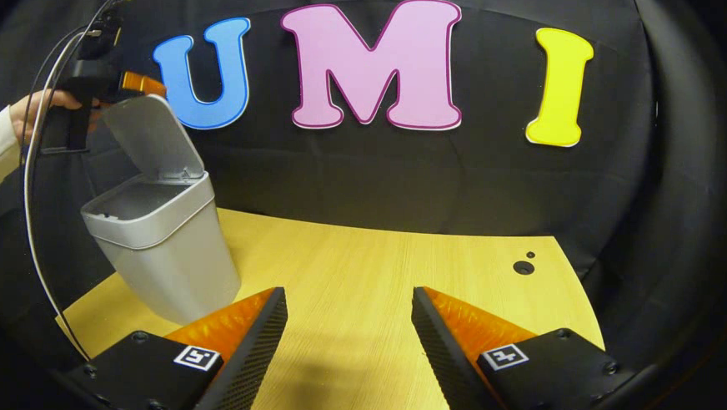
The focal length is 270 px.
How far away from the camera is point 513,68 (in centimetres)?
37.3

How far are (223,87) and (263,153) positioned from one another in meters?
0.214

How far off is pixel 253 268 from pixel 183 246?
0.878 ft

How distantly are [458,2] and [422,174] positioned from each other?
0.412 meters

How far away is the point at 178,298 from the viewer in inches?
12.83

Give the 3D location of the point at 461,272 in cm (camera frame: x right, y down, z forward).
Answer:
(22.4, 17.7, 56.2)

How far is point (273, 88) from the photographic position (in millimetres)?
491

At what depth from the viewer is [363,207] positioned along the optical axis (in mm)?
669

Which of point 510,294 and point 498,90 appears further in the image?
point 510,294

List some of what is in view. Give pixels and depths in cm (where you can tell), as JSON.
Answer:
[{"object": "garbage bin", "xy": [165, 250], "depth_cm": 29.0}, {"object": "lid", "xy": [153, 138]}]

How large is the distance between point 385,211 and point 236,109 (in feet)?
1.509

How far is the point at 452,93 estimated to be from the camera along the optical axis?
43.7cm

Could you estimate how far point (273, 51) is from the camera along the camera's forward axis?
43.4 cm

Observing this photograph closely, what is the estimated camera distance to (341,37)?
1.305ft

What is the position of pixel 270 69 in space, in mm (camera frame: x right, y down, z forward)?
(-191, -317, 463)

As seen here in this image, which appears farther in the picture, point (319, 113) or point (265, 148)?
point (265, 148)

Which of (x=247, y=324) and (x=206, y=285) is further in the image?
(x=206, y=285)

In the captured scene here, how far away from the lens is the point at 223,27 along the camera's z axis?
1.301ft
